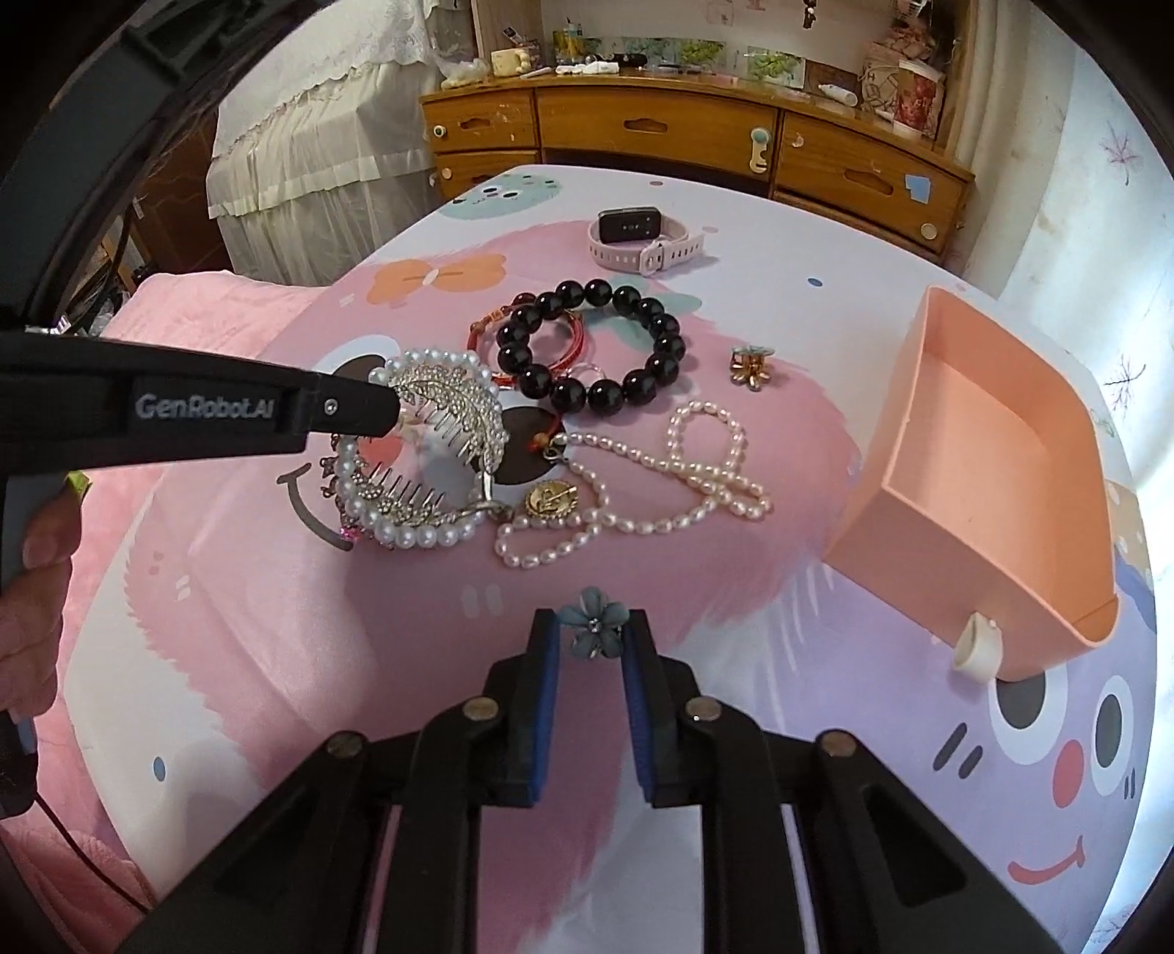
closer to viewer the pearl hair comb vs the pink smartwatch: pearl hair comb
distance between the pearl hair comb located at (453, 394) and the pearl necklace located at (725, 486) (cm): 10.9
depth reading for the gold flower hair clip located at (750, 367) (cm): 19.0
